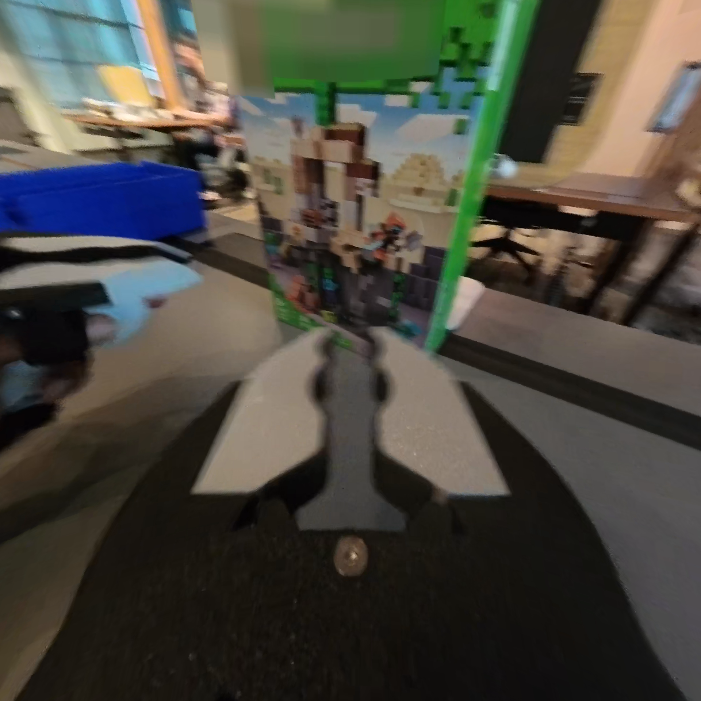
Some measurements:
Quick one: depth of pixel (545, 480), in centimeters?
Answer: It's roughly 6.6 centimeters from the lens.
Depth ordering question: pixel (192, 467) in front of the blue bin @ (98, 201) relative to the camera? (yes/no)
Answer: Yes
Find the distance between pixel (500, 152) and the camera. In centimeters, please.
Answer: Estimated at 29.3 centimeters.
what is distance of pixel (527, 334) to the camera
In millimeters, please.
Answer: Roughly 358 millimeters.
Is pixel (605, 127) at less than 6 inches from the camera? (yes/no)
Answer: No
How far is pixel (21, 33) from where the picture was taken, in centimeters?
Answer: I'd say 463.2 centimeters.
